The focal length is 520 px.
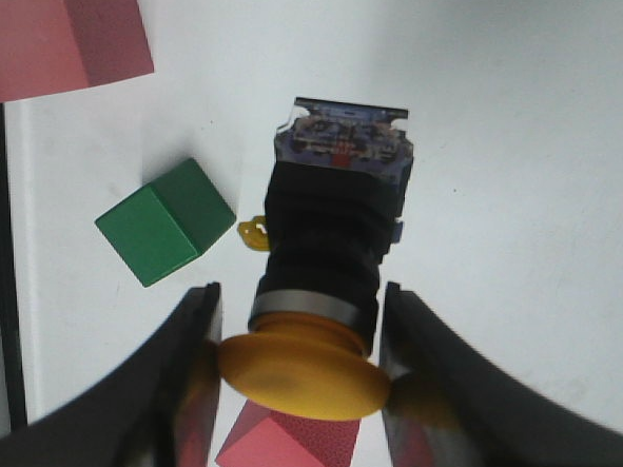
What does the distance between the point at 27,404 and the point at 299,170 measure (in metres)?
0.43

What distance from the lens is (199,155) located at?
0.977 ft

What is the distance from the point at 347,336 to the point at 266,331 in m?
0.02

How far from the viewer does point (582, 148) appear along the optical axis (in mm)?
240

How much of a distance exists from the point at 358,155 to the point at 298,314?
0.139 feet

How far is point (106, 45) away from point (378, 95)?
0.13 meters

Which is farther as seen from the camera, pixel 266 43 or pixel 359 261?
pixel 266 43

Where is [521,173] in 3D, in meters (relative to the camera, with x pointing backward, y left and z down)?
(-0.253, -0.101, -0.029)

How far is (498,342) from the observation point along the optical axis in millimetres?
294

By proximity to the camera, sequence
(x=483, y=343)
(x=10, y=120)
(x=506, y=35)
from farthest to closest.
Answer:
(x=10, y=120) → (x=483, y=343) → (x=506, y=35)

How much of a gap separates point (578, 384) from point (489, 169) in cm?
13.0

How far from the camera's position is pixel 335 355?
0.315 ft

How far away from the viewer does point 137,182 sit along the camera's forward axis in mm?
318

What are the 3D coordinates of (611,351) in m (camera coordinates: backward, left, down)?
(-0.276, -0.155, 0.061)

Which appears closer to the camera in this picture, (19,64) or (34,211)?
(19,64)

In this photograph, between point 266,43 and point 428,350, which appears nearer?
point 428,350

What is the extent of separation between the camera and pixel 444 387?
0.244 feet

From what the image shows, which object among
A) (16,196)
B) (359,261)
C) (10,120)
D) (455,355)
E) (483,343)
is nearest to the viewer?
(455,355)

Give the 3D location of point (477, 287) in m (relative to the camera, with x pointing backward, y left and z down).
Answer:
(-0.284, -0.089, 0.029)

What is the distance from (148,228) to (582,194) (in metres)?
0.21

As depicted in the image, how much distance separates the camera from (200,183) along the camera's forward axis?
0.962ft

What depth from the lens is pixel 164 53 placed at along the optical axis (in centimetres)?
27.8

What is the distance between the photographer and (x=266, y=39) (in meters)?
0.26
